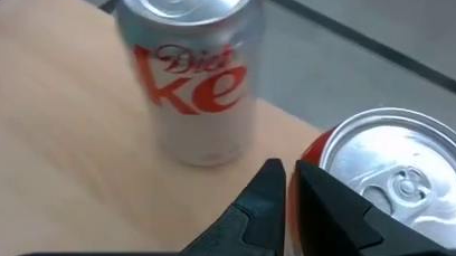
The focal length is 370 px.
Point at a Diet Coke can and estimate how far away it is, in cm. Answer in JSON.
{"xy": [193, 46], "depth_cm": 14.1}
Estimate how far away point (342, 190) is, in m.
0.083
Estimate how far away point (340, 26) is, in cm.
168.7
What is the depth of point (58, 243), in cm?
20.8
